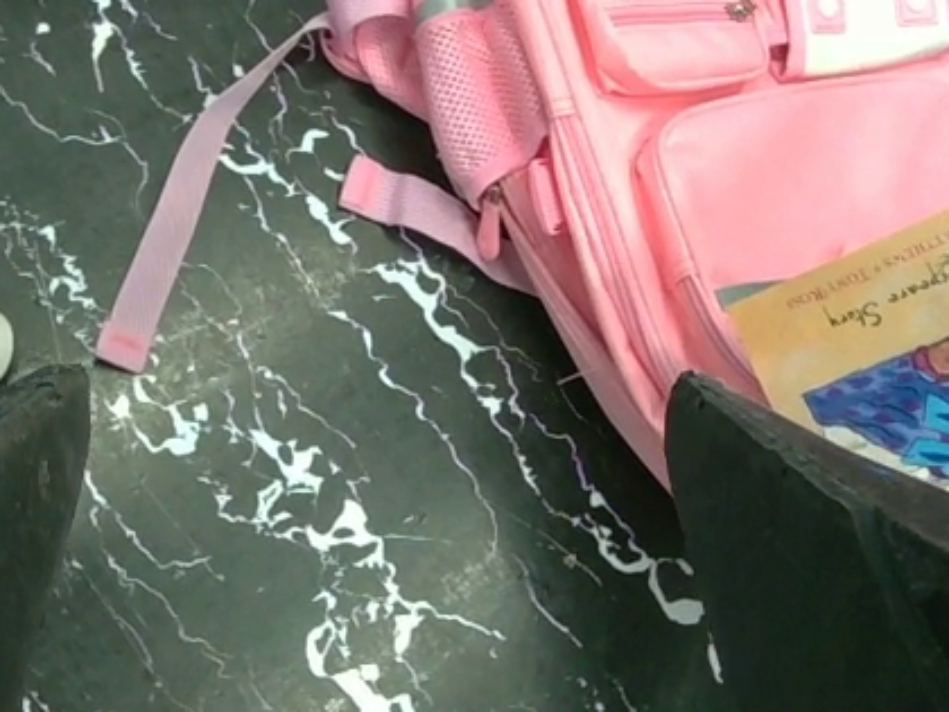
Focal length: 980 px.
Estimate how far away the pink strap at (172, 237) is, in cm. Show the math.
Real size ≈ 16.4 cm
Opposite edges: (105, 363), (274, 48)
Size in the image = √((274 − 105)² + (363 − 48)²) = 357 px
Depth = focal length × real size ÷ size in the image = 980 × 16.4 ÷ 357 = 45.0 cm
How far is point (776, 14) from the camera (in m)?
0.49
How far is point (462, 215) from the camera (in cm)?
46.8
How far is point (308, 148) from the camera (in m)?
0.47
